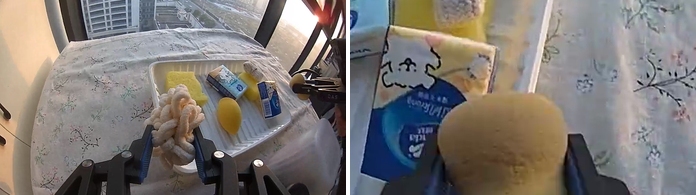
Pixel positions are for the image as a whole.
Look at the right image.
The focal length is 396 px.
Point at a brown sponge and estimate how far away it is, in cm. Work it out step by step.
Location: (507, 179)
Edges: (454, 192), (564, 187)
Span in pixels = √((564 - 454)² + (192 - 187)²) = 110 px
True span ≈ 2.9 cm
Depth = focal length × true span / span in pixels = 396 × 2.9 / 110 = 10.4 cm
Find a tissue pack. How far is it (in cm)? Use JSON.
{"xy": [426, 108], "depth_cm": 17.1}
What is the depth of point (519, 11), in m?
0.24
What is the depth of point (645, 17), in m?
0.23
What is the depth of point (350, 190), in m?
0.19
